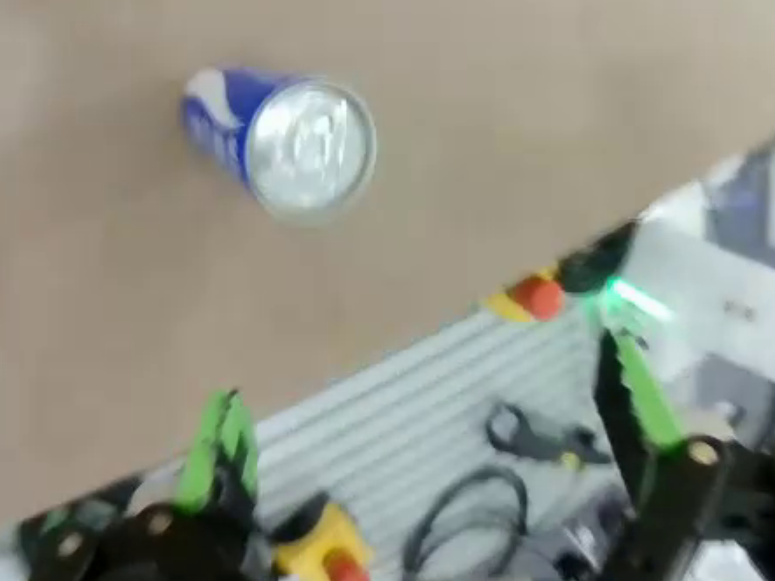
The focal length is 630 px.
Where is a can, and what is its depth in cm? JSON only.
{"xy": [291, 135], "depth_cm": 22.4}
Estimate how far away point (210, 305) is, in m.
0.366
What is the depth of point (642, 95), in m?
0.505
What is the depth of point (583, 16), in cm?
45.0
